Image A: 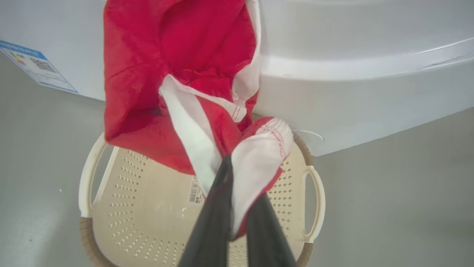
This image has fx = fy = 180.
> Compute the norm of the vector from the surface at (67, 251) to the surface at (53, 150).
6.7 in
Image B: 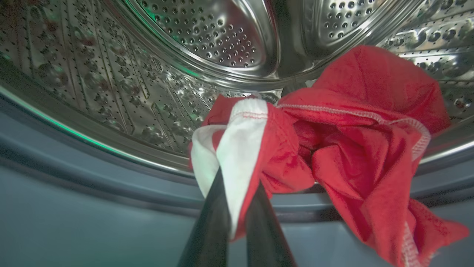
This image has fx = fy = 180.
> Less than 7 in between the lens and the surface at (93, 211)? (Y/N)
Y
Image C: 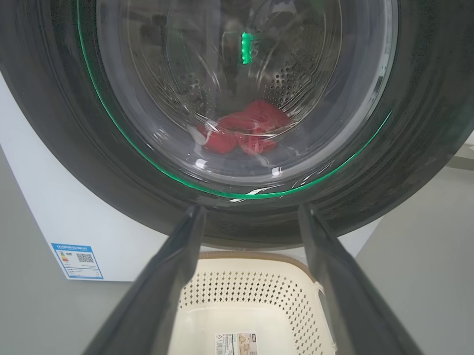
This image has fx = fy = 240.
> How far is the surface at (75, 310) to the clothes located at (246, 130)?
19.5 in
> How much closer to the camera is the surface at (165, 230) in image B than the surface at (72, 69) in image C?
5.6 in
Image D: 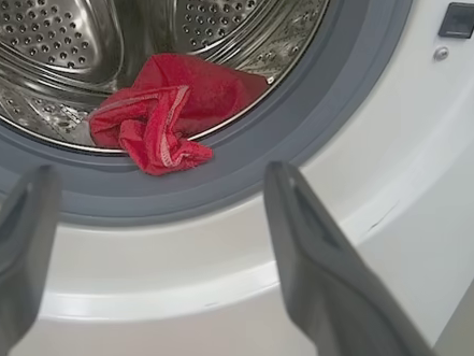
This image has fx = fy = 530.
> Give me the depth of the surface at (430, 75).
14.4 in
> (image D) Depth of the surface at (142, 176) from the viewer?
15.7 in
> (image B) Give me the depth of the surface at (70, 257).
3.5 in
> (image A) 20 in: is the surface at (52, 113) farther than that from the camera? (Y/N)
N
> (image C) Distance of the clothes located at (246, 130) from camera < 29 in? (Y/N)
Y
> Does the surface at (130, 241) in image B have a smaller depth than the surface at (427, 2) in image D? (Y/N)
Y
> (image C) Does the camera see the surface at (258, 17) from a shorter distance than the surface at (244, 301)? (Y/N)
Y
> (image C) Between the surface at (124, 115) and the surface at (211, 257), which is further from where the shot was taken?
the surface at (211, 257)
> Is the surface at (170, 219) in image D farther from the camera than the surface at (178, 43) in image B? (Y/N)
Y
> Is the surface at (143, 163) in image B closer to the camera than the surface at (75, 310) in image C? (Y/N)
Y
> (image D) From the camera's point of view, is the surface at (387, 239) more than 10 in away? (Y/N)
Y
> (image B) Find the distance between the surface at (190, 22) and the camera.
12.2 in
